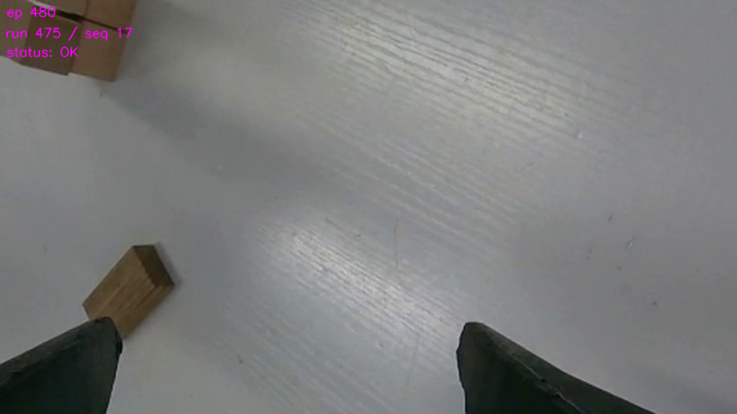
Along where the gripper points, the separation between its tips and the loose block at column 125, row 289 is 12.2 centimeters.
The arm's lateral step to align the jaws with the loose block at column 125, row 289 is 9.8 centimeters left.
